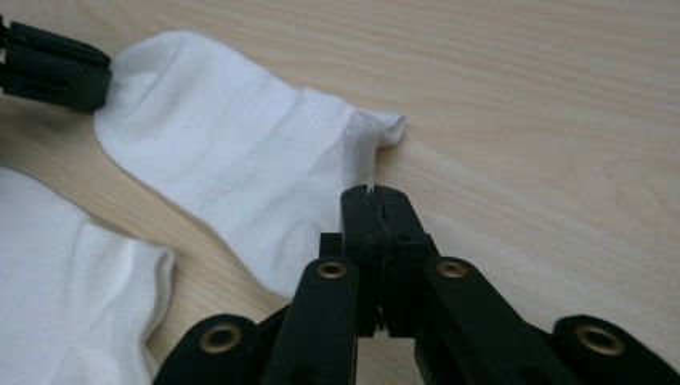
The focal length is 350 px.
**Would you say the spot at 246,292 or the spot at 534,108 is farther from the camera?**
The spot at 534,108

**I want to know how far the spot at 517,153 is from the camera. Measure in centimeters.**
14.7cm

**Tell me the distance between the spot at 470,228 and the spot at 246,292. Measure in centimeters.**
8.7cm

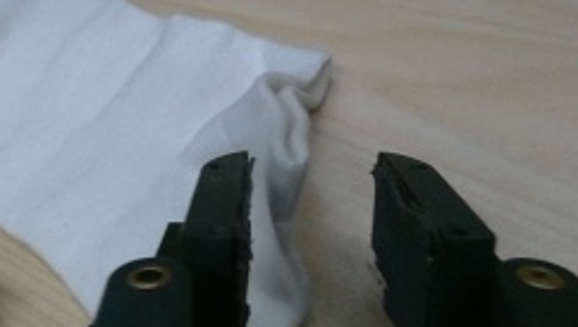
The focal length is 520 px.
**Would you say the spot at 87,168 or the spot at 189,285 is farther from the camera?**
The spot at 87,168

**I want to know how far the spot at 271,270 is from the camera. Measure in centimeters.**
10.1cm

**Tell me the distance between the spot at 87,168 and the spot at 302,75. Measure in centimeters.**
6.2cm

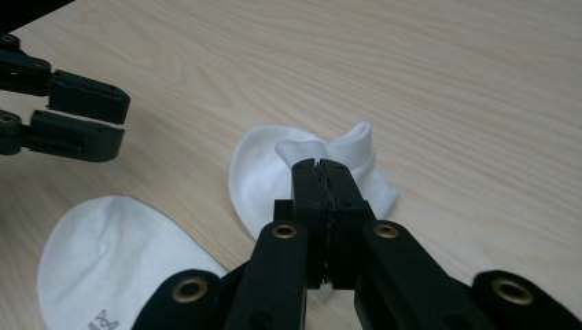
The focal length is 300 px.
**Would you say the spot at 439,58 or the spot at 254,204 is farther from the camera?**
The spot at 439,58

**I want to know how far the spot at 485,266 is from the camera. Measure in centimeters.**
16.5cm

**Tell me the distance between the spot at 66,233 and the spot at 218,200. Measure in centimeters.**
9.9cm

